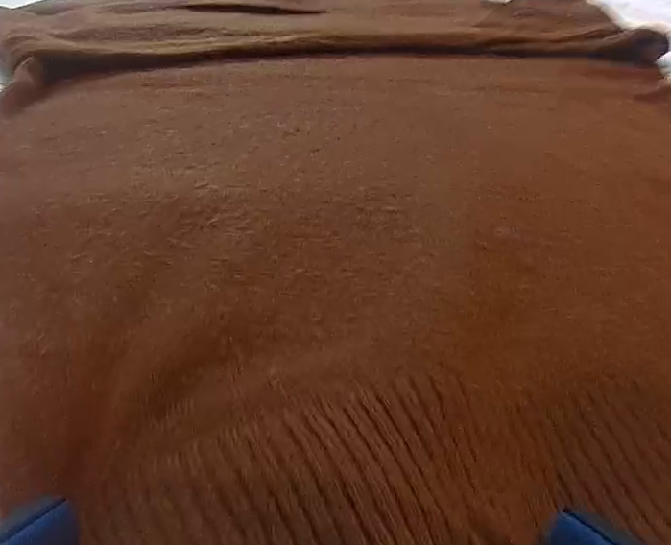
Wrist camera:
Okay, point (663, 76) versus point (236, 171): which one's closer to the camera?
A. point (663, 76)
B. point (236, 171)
B. point (236, 171)

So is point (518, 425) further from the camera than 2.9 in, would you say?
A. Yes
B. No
A. Yes

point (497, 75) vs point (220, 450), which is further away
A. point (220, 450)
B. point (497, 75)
B. point (497, 75)

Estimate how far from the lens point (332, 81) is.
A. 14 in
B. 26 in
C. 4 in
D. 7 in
A. 14 in

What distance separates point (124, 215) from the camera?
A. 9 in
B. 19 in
A. 9 in

